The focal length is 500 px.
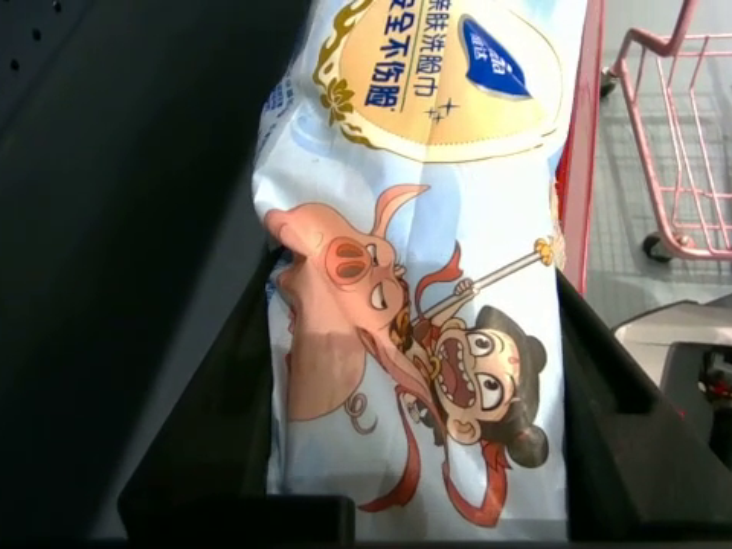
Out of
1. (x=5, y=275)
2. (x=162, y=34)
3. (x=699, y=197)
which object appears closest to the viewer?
(x=5, y=275)

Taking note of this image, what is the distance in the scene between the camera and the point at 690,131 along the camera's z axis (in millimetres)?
1237

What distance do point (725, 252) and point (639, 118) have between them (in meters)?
0.396

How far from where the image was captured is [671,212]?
114.3 cm

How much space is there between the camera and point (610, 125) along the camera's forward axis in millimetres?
1267

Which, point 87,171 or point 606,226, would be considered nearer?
point 87,171

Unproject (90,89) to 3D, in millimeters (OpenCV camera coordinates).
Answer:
(-159, -107, 292)

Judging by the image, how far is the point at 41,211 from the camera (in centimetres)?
26.0

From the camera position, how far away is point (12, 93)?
0.281 meters

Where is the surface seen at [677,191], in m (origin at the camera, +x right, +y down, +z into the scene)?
(0.722, -0.192, 1.162)

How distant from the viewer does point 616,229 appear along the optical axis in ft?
3.777

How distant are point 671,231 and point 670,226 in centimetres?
2.5

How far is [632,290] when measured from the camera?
42.61 inches

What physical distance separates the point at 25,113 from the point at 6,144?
2.1 centimetres

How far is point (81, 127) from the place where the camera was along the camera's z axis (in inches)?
11.07

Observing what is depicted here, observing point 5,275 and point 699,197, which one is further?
point 699,197

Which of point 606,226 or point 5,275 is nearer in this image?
point 5,275

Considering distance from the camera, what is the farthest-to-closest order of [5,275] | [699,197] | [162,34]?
[699,197], [162,34], [5,275]

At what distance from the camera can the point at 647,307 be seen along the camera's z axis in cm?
105.3

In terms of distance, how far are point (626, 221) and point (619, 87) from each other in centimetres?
40.2

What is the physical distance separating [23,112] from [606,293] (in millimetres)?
1076

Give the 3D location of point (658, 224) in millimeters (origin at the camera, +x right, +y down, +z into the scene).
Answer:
(651, -110, 1119)

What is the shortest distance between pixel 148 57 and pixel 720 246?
1.200 metres
